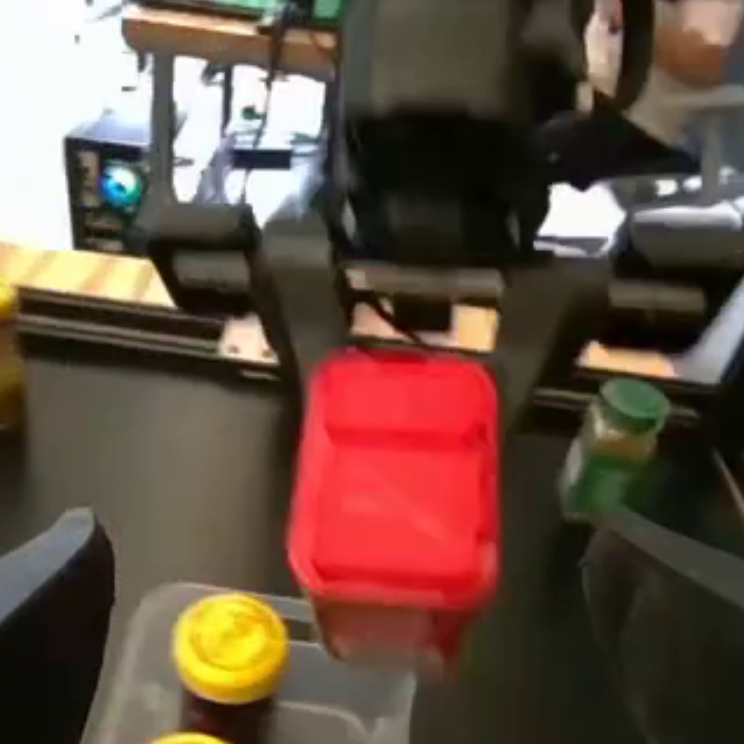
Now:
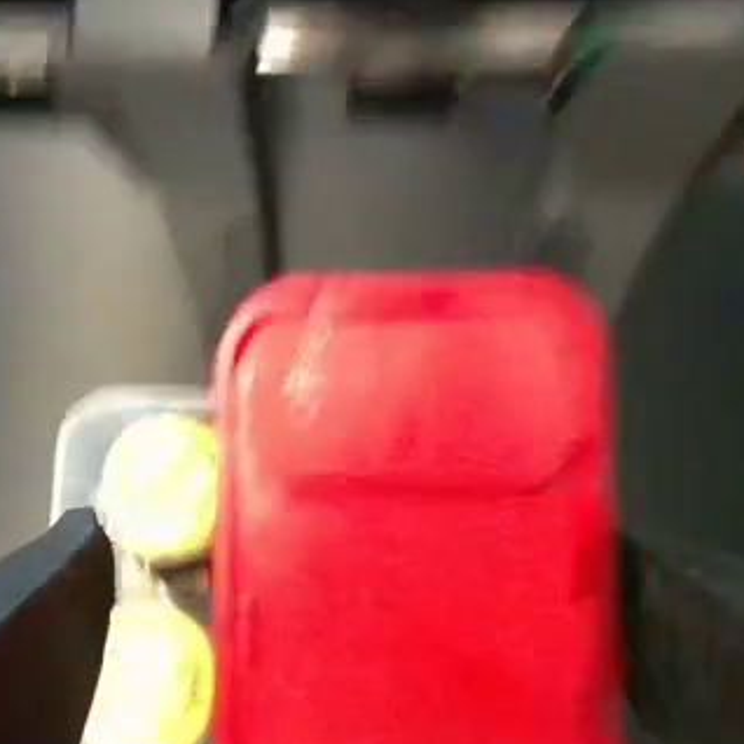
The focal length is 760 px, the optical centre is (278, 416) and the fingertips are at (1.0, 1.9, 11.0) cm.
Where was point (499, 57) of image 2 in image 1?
[471, 288]
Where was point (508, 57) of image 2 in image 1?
[475, 289]
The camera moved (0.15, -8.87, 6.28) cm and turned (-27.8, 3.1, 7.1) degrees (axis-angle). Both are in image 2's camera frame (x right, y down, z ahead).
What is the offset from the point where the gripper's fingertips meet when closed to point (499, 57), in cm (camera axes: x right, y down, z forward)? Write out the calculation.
Match in image 1: (471, 288)
Lens distortion: small
Corrected for the turn = (471, 288) rotated by (27.8, -3.1, -7.1) degrees = (421, -187)
Shift in y = -187 - 57 = -244 px
Pixels from centre = -187 - 416 = -603 px
Depth = (focal length · move down - pixels from centre · move ahead) / shift = (760 · (-8.87) - (-603) · 6.28) / (-244) = (-6741.2 - (-3786.84)) / (-244) = -2954.36 / (-244) = 12.1 cm
Right of the camera = (x - centre x) · depth / focal length = (499 - 278) · 12.1 / 760 = 3.5 cm
Down from the camera = (y - centre y) · depth / focal length = (57 - 416) · 12.1 / 760 = -5.7 cm
Offset = (right, down, depth) - fingertips = (3.5, -5.7, 12.1) - (1.0, 1.9, 11.0) = (2.5, -7.6, 1.1) cm
Between the fingers? no
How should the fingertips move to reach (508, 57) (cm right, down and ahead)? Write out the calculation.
Match in image 1: (475, 289)
Lens distortion: small
Corrected for the turn = (475, 289) rotated by (27.8, -3.1, -7.1) degrees = (426, -186)
Shift in y = -186 - 57 = -243 px
Pixels from centre = -186 - 416 = -602 px
Depth = (focal length · move down - pixels from centre · move ahead) / shift = (760 · (-8.87) - (-602) · 6.28) / (-243) = (-6741.2 - (-3780.56)) / (-243) = -2960.64 / (-243) = 12.2 cm
Right of the camera = (x - centre x) · depth / focal length = (508 - 278) · 12.2 / 760 = 3.7 cm
Down from the camera = (y - centre y) · depth / focal length = (57 - 416) · 12.2 / 760 = -5.8 cm
Offset = (right, down, depth) - fingertips = (3.7, -5.8, 12.2) - (1.0, 1.9, 11.0) = (2.7, -7.7, 1.2) cm
Between the fingers? no
